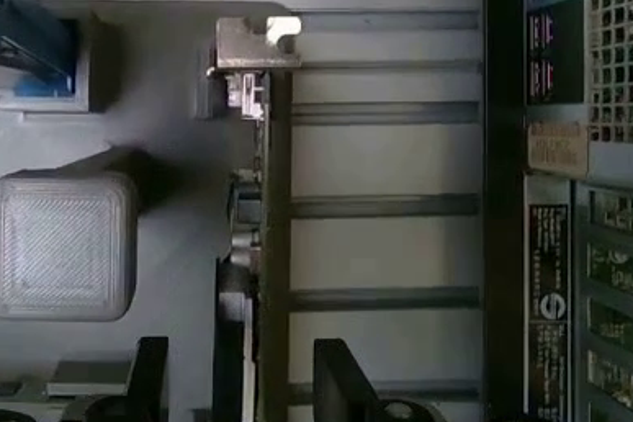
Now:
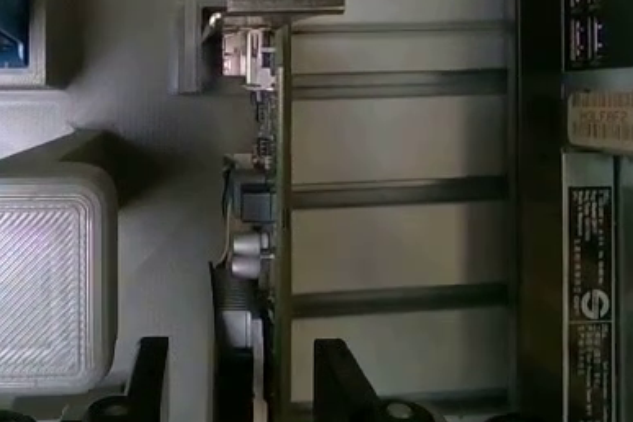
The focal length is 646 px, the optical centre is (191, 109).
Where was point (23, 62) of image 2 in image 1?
[71, 92]
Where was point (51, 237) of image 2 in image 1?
[93, 217]
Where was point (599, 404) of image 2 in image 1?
[556, 394]
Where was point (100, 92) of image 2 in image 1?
[132, 116]
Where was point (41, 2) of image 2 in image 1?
[87, 45]
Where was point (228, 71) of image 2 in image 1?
[232, 102]
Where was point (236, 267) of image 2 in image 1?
[233, 258]
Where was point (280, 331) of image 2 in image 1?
[267, 310]
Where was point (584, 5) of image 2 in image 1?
[540, 50]
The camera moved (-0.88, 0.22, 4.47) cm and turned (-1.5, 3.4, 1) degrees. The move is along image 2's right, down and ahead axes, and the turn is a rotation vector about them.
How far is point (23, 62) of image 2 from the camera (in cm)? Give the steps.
Same point in image 1: (71, 92)
Lens distortion: small
Without the rotation = (71, 92) rotated by (1.5, -3.4, -1) degrees = (30, 77)
Parallax in y = 77 − 62 = 15 px
Pixels from centre = 77 − 109 = -32 px
Depth = (focal length × move down − pixels from centre × move ahead) / parallax = (646 × 0.22 − (-32) × 4.47) / 15 = (142.12 − (-143.04)) / 15 = 285.16 / 15 = 19.0 cm
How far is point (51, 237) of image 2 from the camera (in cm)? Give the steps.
Same point in image 1: (93, 217)
Lens distortion: small
Without the rotation = (93, 217) rotated by (1.5, -3.4, -1) degrees = (56, 203)
Parallax in y = 203 − 237 = -34 px
Pixels from centre = 203 − 109 = 94 px
Depth = (focal length × move down − pixels from centre × move ahead) / parallax = (646 × 0.22 − 94 × 4.47) / (-34) = (142.12 − 420.18) / (-34) = -278.06 / (-34) = 8.2 cm
